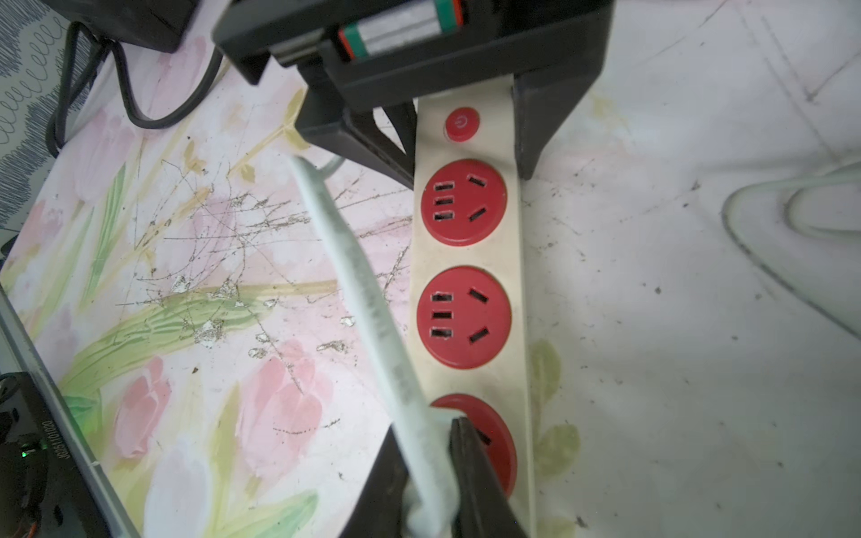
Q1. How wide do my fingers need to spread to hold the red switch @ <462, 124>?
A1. around 1.5 centimetres

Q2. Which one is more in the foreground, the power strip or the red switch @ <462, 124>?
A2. the power strip

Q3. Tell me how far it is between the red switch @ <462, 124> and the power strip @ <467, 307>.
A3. around 7.9 centimetres

